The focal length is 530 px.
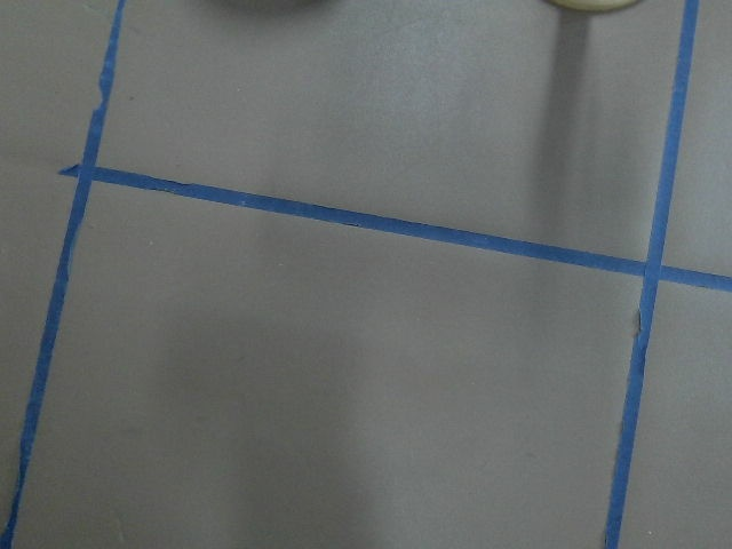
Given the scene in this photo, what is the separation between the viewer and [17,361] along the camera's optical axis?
1.198 ft

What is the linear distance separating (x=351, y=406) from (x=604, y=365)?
0.175m

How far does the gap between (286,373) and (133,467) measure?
0.401 ft

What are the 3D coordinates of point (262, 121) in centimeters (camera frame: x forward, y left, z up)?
(37.1, 7.4, 10.6)

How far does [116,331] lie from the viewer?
365mm

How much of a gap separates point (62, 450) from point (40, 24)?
0.987 feet

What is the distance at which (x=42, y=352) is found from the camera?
1.198 feet

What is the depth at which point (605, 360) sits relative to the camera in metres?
0.362

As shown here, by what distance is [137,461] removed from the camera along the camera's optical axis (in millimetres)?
361

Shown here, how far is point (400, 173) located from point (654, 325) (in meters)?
0.204

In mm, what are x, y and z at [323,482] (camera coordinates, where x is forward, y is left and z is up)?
(359, 30, -142)

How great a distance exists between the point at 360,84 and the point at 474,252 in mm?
142

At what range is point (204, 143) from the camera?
1.218 feet

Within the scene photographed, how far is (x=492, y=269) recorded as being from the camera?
0.365 metres

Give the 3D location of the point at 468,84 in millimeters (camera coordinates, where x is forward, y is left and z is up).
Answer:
(372, -71, 133)

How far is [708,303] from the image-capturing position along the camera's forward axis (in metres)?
0.363

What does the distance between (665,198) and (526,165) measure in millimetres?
99

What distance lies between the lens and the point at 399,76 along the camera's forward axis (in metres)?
0.372
